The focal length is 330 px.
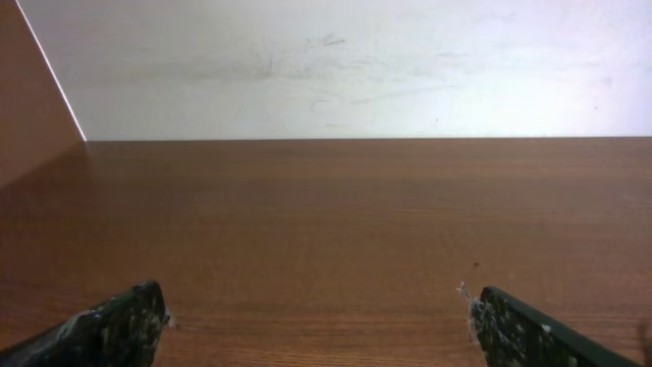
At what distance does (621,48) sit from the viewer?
51.8 centimetres

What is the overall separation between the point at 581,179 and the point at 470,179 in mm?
153

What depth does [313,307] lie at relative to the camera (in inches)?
11.52

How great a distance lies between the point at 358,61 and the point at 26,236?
526 mm

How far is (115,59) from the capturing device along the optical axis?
59.7 centimetres

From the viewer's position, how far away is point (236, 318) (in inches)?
11.22

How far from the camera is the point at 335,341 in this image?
264 millimetres

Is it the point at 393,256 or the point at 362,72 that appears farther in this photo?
the point at 362,72

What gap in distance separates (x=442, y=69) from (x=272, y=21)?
0.295 metres

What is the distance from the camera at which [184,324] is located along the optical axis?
282 millimetres

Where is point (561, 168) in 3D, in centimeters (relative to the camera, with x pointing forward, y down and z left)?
(49.1, -2.3, -35.2)

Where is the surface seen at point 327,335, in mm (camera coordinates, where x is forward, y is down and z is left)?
(268, 123, -1)

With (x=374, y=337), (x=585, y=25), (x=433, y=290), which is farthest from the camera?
(x=585, y=25)

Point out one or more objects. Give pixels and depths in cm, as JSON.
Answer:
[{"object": "wooden side panel", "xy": [30, 112], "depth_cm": 57.8}]

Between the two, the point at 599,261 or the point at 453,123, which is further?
the point at 453,123

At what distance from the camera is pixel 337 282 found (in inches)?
12.44

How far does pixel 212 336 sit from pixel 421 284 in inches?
7.45

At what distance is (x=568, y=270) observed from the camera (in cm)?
31.6
